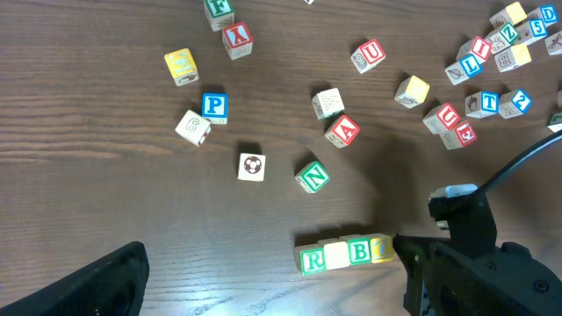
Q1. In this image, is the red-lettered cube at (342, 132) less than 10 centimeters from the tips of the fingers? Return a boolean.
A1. false

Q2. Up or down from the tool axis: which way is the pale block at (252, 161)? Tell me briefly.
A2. Shift down.

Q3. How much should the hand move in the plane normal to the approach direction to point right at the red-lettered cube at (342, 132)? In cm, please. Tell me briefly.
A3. Shift 7.7 centimeters right and 5.9 centimeters down.

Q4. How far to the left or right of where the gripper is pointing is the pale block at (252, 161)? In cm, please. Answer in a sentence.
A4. Laterally, the pale block at (252, 161) lies away from the gripper tips by 3.6 centimeters left.

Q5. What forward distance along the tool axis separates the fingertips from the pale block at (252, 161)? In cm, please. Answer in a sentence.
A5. The approach depth from the fingertips to the pale block at (252, 161) is about 23.2 centimeters.

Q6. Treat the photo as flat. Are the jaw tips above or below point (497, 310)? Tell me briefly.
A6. The jaw tips appear above point (497, 310) in the photo.

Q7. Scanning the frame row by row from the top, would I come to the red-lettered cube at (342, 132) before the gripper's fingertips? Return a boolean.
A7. True.

